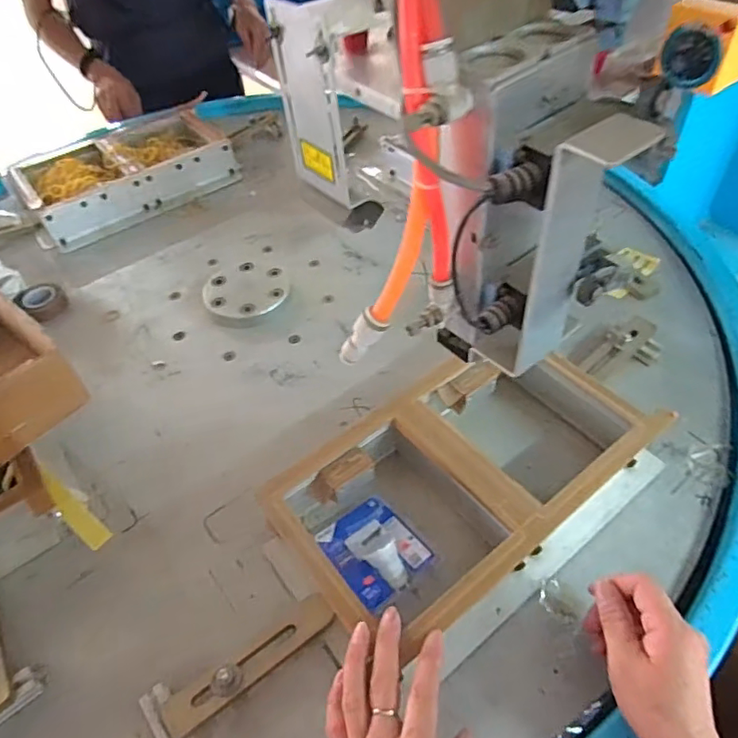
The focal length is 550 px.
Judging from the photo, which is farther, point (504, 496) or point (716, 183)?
point (716, 183)

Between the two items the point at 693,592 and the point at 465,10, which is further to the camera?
the point at 693,592

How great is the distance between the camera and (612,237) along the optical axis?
0.820 m

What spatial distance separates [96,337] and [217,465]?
292mm

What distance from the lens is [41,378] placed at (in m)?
0.522

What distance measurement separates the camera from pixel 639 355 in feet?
2.096

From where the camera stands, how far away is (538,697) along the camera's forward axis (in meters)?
0.433

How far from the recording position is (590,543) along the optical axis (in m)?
0.506

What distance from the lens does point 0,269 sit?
0.765 meters

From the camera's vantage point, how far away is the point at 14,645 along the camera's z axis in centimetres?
47.6

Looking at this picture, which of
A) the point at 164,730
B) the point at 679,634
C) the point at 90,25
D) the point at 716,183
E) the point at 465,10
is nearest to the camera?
the point at 465,10

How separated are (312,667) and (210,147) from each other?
85.9 cm

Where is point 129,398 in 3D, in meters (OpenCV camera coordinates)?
(-0.288, 0.035, 0.658)

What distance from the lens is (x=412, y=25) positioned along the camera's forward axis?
0.739 feet

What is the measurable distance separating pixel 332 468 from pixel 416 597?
136mm

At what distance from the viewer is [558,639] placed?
45.0cm

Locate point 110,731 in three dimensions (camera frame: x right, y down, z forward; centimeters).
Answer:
(-20.6, 28.8, 43.4)

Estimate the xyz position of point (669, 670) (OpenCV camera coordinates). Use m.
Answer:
(0.199, 0.199, 0.361)

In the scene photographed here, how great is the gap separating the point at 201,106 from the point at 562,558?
1059 mm

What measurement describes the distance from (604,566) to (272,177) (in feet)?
2.671

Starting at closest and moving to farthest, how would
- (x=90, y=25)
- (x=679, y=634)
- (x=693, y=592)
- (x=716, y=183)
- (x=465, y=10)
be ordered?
(x=465, y=10) < (x=679, y=634) < (x=693, y=592) < (x=716, y=183) < (x=90, y=25)

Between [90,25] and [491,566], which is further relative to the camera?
[90,25]

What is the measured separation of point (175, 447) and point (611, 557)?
0.456 meters
